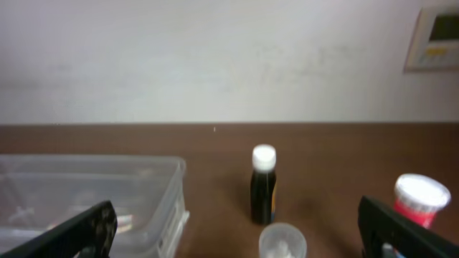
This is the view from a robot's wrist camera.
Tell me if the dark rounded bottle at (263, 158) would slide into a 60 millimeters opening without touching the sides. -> yes
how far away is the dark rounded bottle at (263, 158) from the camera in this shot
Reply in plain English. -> From where the picture was taken, the dark rounded bottle at (263, 158) is about 29.1 centimeters away.
